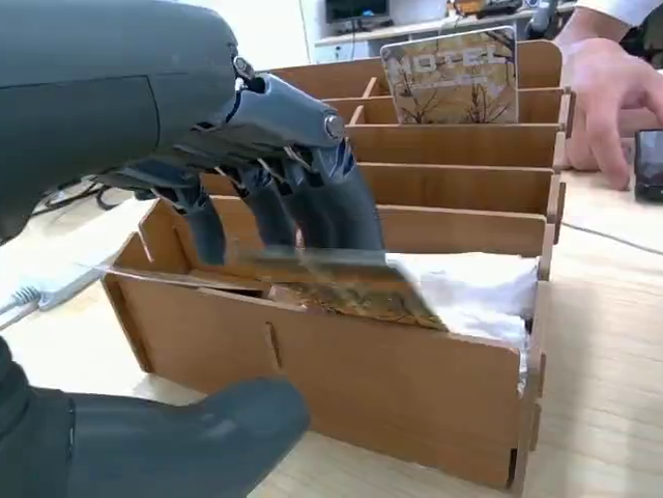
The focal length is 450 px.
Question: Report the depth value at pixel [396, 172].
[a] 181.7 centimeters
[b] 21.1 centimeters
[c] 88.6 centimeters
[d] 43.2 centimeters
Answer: [b] 21.1 centimeters

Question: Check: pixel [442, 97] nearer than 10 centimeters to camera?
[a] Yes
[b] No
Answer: [b] No

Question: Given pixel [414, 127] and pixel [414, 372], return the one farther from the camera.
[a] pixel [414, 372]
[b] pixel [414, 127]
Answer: [b] pixel [414, 127]

